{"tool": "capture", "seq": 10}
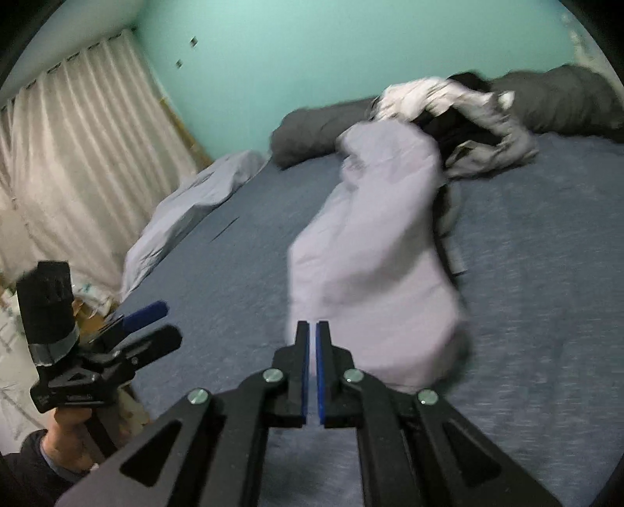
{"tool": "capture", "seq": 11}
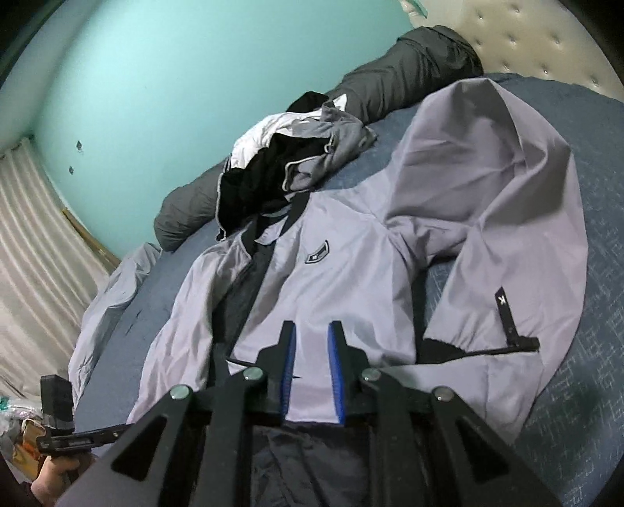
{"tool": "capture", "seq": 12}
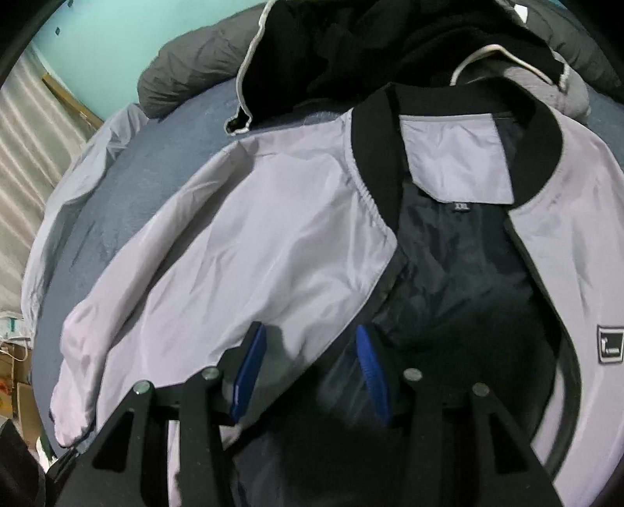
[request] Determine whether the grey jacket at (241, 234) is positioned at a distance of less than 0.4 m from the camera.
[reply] Yes
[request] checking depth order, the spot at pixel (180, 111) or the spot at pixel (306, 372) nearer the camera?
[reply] The spot at pixel (306, 372)
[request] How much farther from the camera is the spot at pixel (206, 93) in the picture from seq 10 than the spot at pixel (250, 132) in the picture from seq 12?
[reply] 1.014 m
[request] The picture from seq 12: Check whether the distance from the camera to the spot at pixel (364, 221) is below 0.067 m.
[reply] No
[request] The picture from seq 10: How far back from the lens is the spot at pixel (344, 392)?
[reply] 0.075 m
